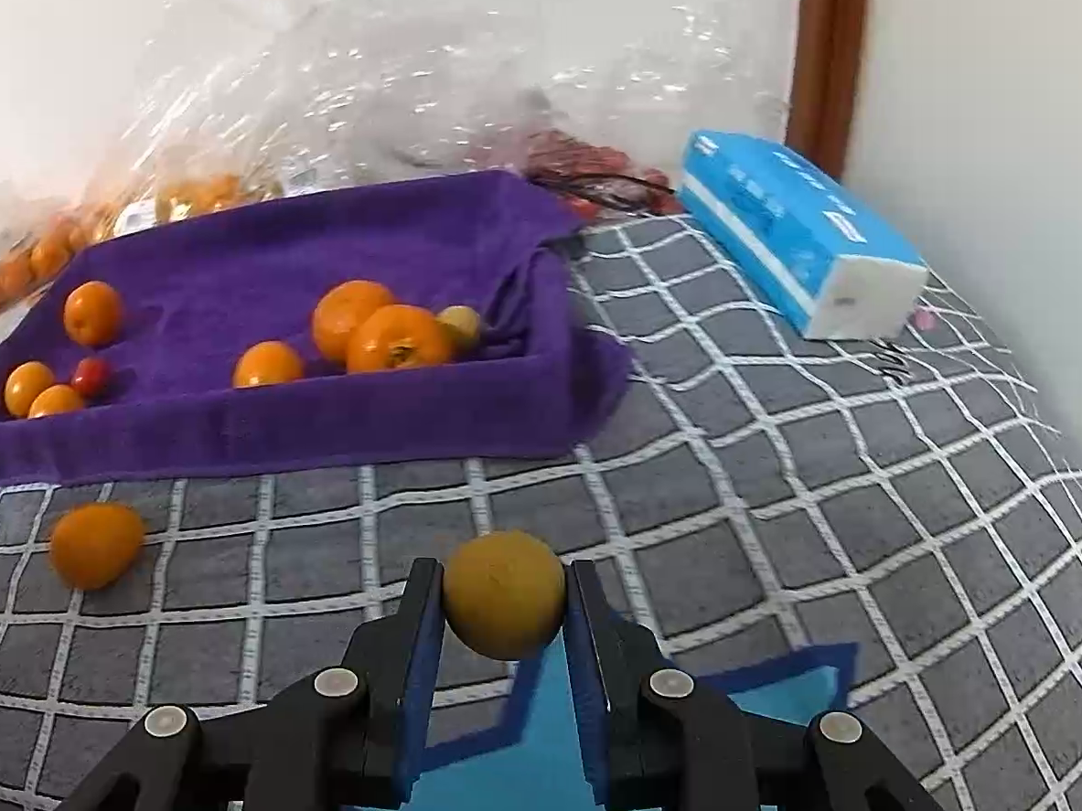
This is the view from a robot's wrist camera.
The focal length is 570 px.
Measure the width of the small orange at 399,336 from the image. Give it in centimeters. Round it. Approx. 4 centimetres
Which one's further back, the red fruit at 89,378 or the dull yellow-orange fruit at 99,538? The red fruit
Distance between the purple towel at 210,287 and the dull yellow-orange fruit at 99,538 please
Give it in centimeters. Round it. Approx. 21 centimetres
